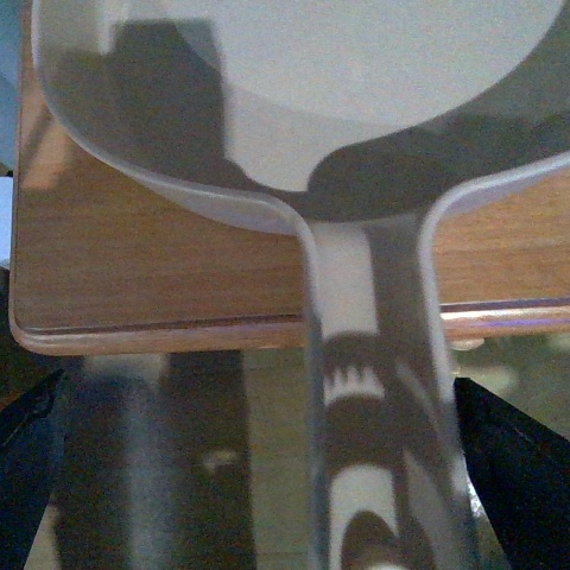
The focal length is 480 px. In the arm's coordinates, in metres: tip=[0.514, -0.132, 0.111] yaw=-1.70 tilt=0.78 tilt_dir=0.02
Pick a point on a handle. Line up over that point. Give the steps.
Handle: pixel (380, 393)
Where the gripper would land: (277, 407)
Gap right in the picture ≈ 0.024 m
Gap up in the picture ≈ -0.001 m
Picture right, in the arm's axes = (cos(yaw), sin(yaw)) = (cos(-1.70), sin(-1.70)) = (-0.129, -0.992)
Picture up, in the arm's axes = (-sin(yaw), cos(yaw)) = (0.992, -0.129)
Move = gap right * picture right + gap up * picture up = 0.024 * (-0.129, -0.992) + (-0.001) * (0.992, -0.129) = (-0.004, -0.024) m
Target = tip + move = (0.514, -0.132) + (-0.004, -0.024) = (0.510, -0.156) m
Length of the move = sqrt((-0.004)^2 + (-0.024)^2) = 0.024 m
Lined up to begin with (within 0.02 m)? 0.024 >= 0.02, so no
